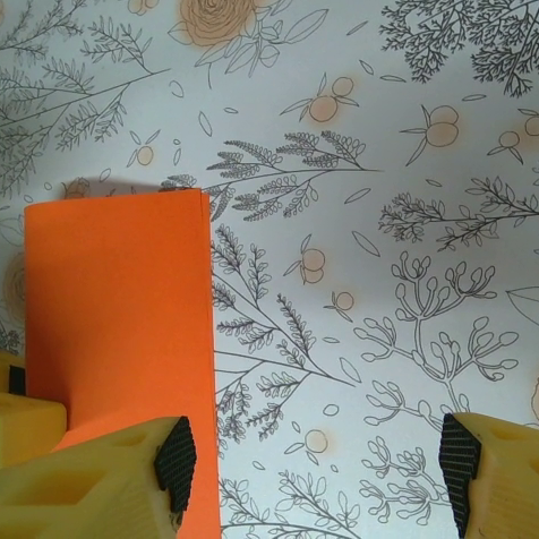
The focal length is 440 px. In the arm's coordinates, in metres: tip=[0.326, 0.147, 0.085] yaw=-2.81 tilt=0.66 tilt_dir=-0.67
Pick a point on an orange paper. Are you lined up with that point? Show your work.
Orange paper: at (119, 266)
Where the gripper would land if it went straight down: (392, 383)
Error right in the image: about -0.120 m
Error up in the image: about 0.048 m
Image right, in the arm's axes = (cos(yaw), sin(yaw)) = (cos(-2.81), sin(-2.81)) = (-0.946, -0.326)
Image up, in the arm's axes = (-sin(yaw), cos(yaw)) = (0.326, -0.946)
Move = error right * image right + error up * image up = -0.120 * (-0.946, -0.326) + 0.048 * (0.326, -0.946) = (0.129, -0.006) m
Goal = tip + move = (0.326, 0.147) + (0.129, -0.006) = (0.455, 0.141) m
Distance to move = sqrt(0.129^2 + (-0.006)^2) = 0.129 m
Lined up (within 0.02 m)? 0.129 >= 0.02, so no
